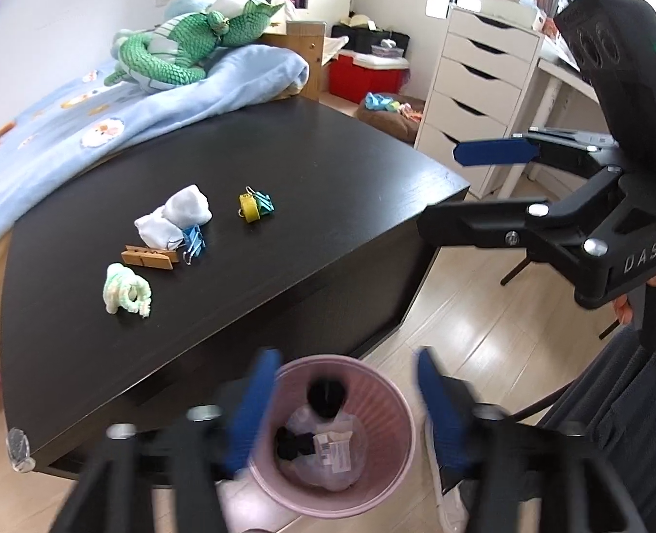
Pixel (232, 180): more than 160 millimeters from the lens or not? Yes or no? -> yes
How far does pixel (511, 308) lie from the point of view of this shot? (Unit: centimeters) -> 69.7 centimeters
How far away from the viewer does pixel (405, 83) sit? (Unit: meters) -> 1.550 meters
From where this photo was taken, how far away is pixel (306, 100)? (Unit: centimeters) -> 51.6 centimeters
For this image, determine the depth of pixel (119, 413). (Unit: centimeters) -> 16.2 centimeters
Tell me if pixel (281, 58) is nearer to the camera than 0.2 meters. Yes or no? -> no
